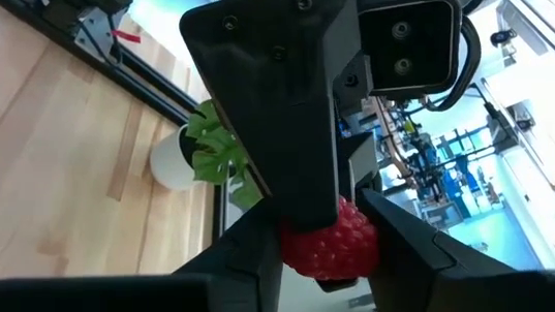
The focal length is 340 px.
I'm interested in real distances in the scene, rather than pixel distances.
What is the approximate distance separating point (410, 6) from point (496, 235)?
5.080 m

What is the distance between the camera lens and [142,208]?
51.7cm

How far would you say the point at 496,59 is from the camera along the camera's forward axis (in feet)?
14.550

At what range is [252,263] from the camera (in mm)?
63

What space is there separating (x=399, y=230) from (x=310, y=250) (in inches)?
0.88

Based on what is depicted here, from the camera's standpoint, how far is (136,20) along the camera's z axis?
27.09 inches

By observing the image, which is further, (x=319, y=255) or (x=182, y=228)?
(x=182, y=228)

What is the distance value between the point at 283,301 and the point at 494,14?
473.2cm

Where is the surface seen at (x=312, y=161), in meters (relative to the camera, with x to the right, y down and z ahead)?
(0.009, 0.001, 0.086)

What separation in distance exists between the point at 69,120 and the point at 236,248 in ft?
1.637

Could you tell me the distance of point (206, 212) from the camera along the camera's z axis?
63.2 cm

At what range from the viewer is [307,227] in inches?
3.20

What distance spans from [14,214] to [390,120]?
149.00 inches

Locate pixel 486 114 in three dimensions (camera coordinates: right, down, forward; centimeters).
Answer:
(267.3, -53.5, 413.4)

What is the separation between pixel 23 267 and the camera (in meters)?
0.365

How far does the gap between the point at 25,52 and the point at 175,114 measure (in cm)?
24.0

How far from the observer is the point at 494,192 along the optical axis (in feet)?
14.265

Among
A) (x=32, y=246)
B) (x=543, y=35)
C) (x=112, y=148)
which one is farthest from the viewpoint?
(x=543, y=35)

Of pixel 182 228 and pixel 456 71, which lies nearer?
pixel 456 71

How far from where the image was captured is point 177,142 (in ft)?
1.708

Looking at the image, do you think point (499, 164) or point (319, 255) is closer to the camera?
point (319, 255)

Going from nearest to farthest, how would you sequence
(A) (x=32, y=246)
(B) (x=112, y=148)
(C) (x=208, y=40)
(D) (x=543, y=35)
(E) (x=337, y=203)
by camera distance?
(E) (x=337, y=203)
(C) (x=208, y=40)
(A) (x=32, y=246)
(B) (x=112, y=148)
(D) (x=543, y=35)

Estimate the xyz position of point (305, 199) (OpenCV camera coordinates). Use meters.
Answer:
(0.007, 0.011, 0.082)
